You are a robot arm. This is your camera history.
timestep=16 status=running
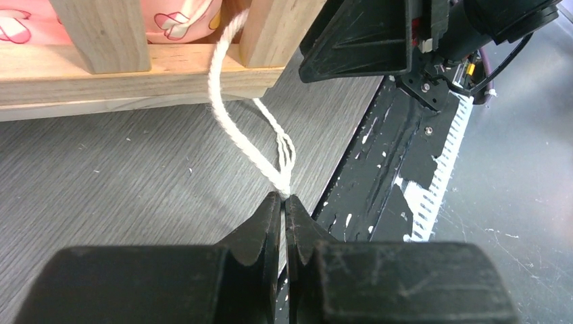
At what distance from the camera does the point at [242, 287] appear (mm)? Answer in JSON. {"answer_mm": 49}
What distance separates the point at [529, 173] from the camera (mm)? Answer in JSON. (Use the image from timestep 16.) {"answer_mm": 403}
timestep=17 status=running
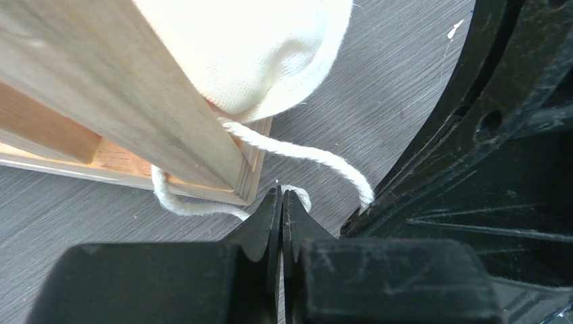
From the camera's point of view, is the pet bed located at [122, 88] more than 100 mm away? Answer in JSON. {"answer": false}
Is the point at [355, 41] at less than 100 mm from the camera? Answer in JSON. {"answer": false}
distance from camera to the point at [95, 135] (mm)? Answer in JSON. {"answer_mm": 132}
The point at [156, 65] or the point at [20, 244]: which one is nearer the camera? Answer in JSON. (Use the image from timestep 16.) {"answer": "point at [156, 65]"}
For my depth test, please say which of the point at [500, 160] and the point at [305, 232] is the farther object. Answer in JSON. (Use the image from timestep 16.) {"answer": "point at [500, 160]"}
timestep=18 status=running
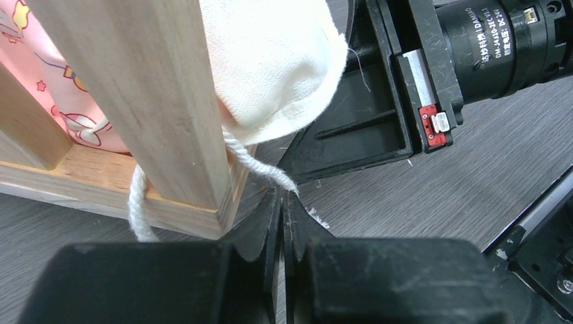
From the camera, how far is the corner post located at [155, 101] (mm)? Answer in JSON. {"answer_mm": 71}
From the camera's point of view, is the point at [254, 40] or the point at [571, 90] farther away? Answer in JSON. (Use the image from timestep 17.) {"answer": "point at [254, 40]"}
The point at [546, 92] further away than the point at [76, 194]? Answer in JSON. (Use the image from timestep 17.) {"answer": false}
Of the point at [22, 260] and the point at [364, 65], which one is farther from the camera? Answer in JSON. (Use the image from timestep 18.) {"answer": "point at [22, 260]"}
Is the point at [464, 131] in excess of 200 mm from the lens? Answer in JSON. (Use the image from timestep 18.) {"answer": true}
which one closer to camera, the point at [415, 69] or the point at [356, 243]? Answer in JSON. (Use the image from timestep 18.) {"answer": "point at [356, 243]"}
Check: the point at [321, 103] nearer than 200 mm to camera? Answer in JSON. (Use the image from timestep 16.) {"answer": false}
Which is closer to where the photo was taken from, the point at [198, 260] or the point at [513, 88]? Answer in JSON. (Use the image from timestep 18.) {"answer": "point at [198, 260]"}
